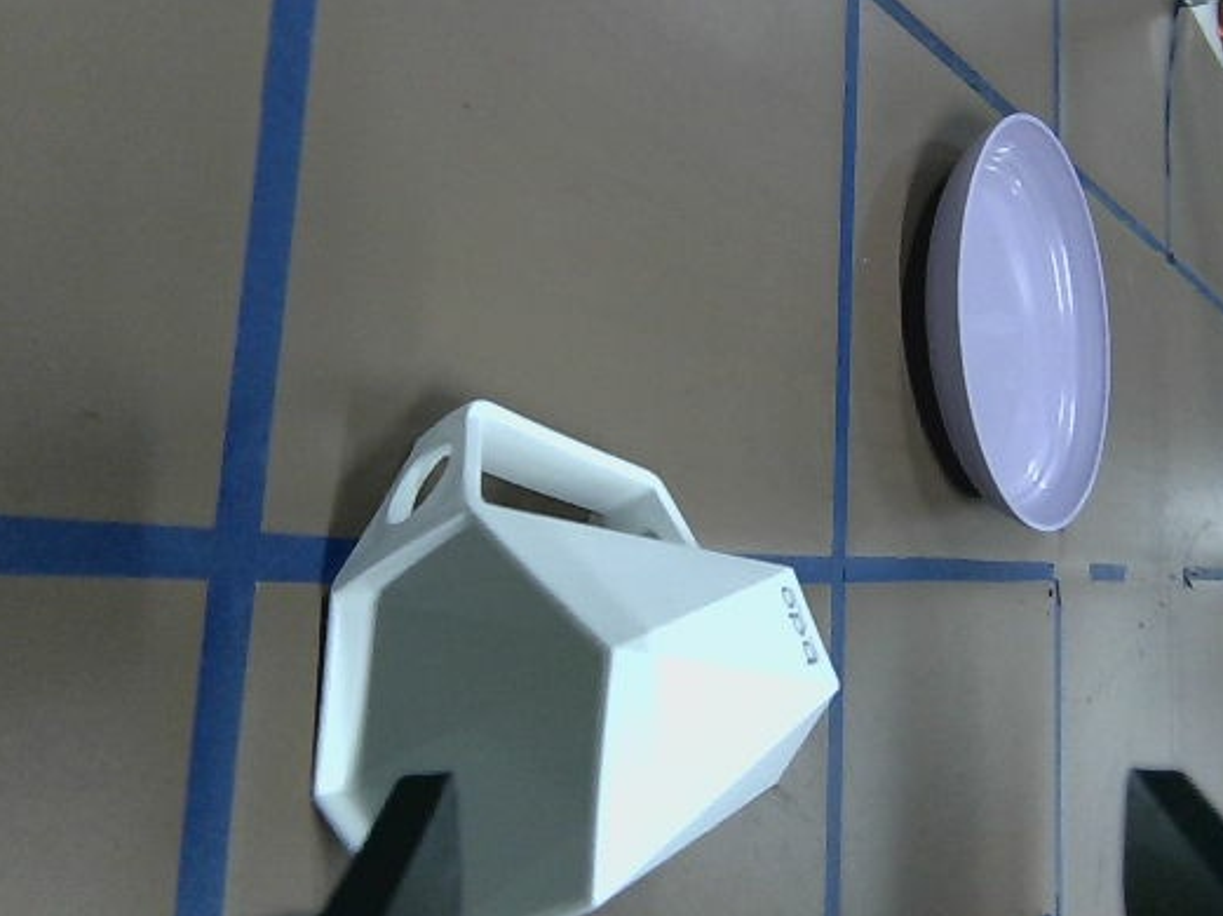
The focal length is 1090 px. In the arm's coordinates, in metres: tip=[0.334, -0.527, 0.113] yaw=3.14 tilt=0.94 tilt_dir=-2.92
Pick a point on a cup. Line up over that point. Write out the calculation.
Cup: pixel (576, 745)
Going straight down, the gripper lands at: (529, 732)
Error right in the picture ≈ 0.003 m
Error up in the picture ≈ -0.002 m
Picture right, in the arm's axes = (cos(yaw), sin(yaw)) = (cos(3.14), sin(3.14)) = (-1.000, 0.002)
Picture up, in the arm's axes = (-sin(yaw), cos(yaw)) = (-0.002, -1.000)
Move = error right × picture right + error up × picture up = 0.003 × (-1.000, 0.002) + (-0.002) × (-0.002, -1.000) = (-0.003, 0.002) m
Goal = tip + move = (0.334, -0.527) + (-0.003, 0.002) = (0.331, -0.525) m
Distance to move = √((-0.003)² + 0.002²) = 0.004 m
Lined up before the move (within 0.02 m)? 0.004 < 0.02, so yes
